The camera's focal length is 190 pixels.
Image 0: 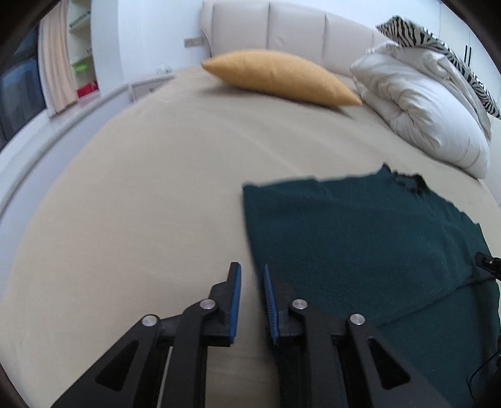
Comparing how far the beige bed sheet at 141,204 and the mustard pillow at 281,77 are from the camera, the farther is the mustard pillow.
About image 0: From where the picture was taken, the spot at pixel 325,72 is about 377 mm away.
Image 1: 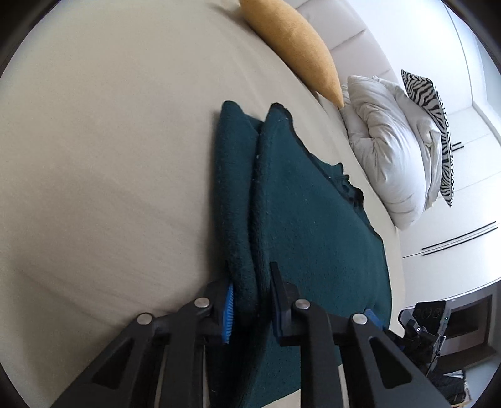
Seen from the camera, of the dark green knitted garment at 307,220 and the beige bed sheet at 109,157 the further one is the dark green knitted garment.
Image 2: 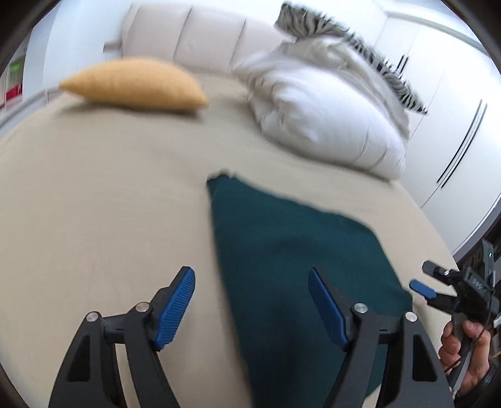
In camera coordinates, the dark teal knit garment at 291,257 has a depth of 157 mm.
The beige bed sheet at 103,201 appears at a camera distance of 164 mm.
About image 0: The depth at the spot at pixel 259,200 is 184 mm.
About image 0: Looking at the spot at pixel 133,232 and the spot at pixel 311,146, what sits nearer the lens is the spot at pixel 133,232.
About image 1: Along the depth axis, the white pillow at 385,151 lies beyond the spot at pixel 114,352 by 378 mm.
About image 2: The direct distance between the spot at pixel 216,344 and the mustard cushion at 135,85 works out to 470 mm.
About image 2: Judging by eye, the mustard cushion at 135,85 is 285 mm from the camera.
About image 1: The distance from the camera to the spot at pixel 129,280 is 70 mm.
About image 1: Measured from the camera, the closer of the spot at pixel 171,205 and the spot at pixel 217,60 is the spot at pixel 171,205.
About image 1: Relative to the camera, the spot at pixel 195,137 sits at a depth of 117 mm.
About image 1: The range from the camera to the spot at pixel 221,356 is 87 mm.
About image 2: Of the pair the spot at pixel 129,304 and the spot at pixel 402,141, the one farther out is the spot at pixel 402,141.
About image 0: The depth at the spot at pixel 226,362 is 101 mm.
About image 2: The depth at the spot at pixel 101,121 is 271 mm.
